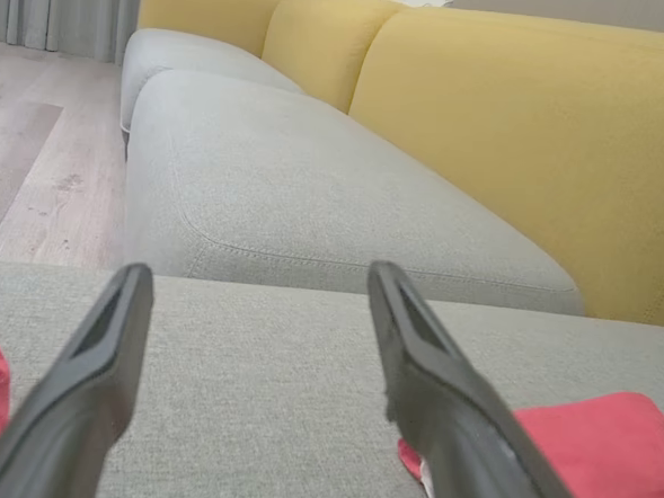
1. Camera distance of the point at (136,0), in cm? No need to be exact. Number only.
310
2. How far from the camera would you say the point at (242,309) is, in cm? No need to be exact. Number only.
36
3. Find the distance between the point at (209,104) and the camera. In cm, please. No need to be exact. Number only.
104
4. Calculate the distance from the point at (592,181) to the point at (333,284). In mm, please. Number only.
458
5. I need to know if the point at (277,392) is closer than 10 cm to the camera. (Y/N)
N.
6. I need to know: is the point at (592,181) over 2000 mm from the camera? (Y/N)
N.
